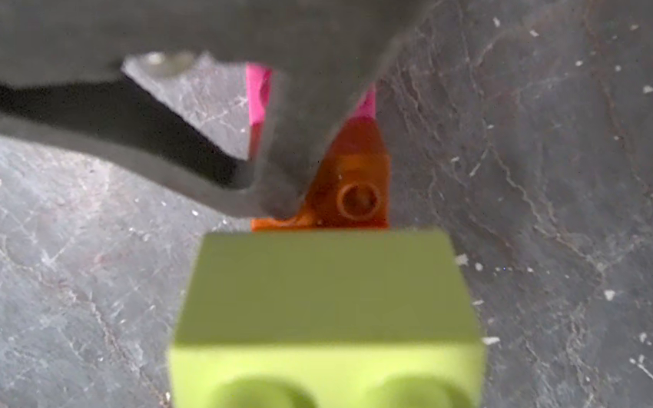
(1) How far is it from point (605, 100) over to point (2, 187) (cm)? Just the number.
Solution: 17.9
(2) Is point (144, 317) less than 10 centimeters away from where the picture was taken?
Solution: No.
(3) Is point (599, 299) set back farther from the camera than point (429, 243)?
Solution: Yes.
(4) How far into the scene is point (2, 187), counting from the camera (cm)? Just the number.
Solution: 15.0
(5) distance from point (599, 299) to point (429, 243) (cm)? Just the number.
Solution: 14.5
